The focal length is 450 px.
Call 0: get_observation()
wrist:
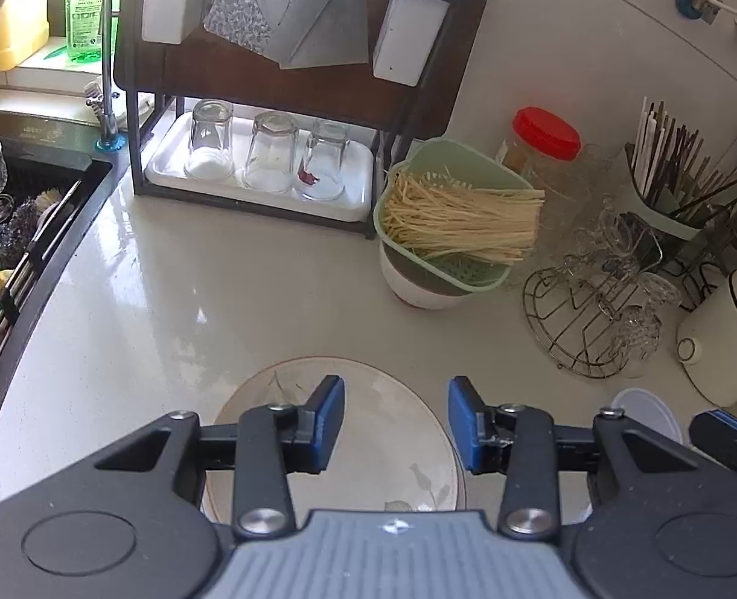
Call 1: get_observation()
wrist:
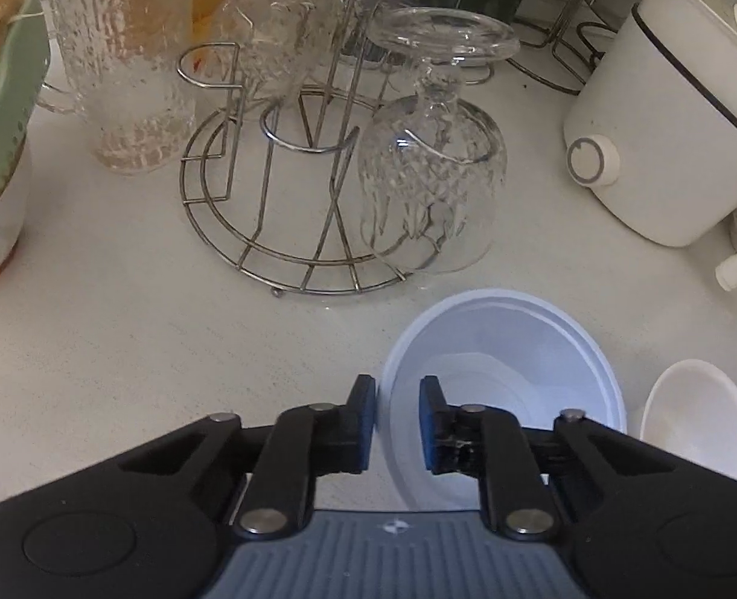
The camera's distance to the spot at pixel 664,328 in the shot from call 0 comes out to 591 millimetres.
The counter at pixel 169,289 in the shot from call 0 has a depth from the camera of 415 millimetres.
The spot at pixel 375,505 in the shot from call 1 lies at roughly 188 millimetres from the camera.
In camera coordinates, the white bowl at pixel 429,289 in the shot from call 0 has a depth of 413 millimetres.
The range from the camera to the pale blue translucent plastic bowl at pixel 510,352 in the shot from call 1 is 212 millimetres.
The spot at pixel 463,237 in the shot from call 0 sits 402 millimetres from the camera.
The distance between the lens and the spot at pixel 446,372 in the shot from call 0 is 444 millimetres.
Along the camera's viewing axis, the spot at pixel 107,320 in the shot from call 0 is 374 millimetres out.
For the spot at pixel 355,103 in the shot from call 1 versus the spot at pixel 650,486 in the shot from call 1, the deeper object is the spot at pixel 355,103 in the shot from call 1.
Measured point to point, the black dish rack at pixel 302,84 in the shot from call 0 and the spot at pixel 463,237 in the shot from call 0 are 243 millimetres apart.
